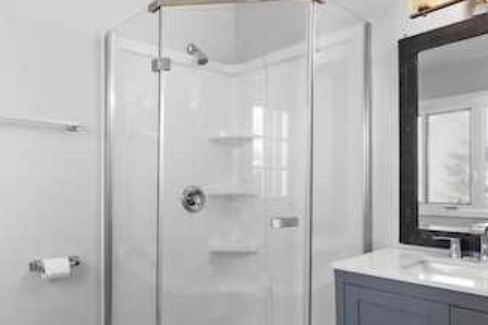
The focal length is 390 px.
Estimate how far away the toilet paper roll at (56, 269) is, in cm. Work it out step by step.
Endpoints: (42, 267), (71, 267)
Actual size ≈ 14.0 cm
Size in pixels = 71 - 42 = 29 px
Depth = focal length × actual size / size in pixels = 390 × 14.0 / 29 = 188.3 cm
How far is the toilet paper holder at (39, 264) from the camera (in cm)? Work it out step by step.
Endpoints: (28, 267), (80, 261)
Actual size ≈ 25.4 cm
Size in pixels = √((80 - 28)² + (267 - 261)²) = 52 px
Depth = focal length × actual size / size in pixels = 390 × 25.4 / 52 = 190.5 cm
